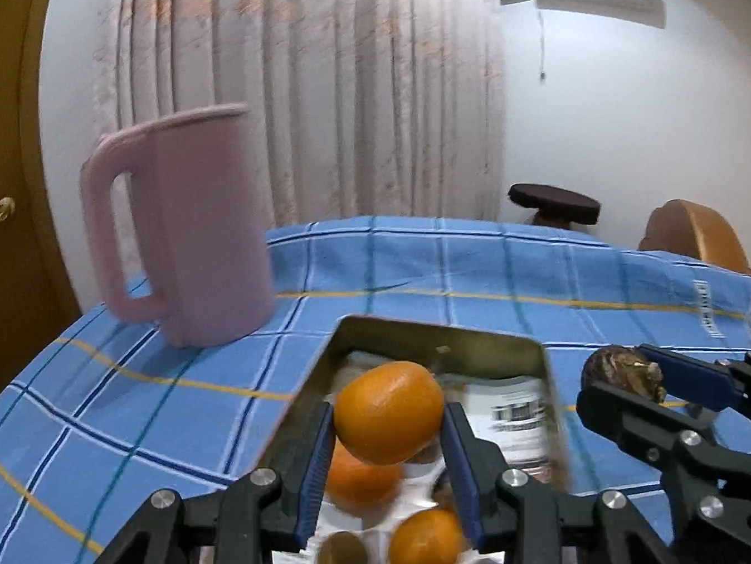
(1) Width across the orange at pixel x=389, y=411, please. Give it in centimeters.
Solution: Probably around 3.8cm.
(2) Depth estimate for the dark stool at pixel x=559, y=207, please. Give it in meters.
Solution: Around 1.792m.
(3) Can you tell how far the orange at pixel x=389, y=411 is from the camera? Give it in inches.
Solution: I'd estimate 4.2in.
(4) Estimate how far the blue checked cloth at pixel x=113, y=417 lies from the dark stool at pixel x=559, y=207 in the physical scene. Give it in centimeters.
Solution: Straight line: 217.7cm.
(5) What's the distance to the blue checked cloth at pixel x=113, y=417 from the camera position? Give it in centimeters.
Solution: Estimated at 20.4cm.
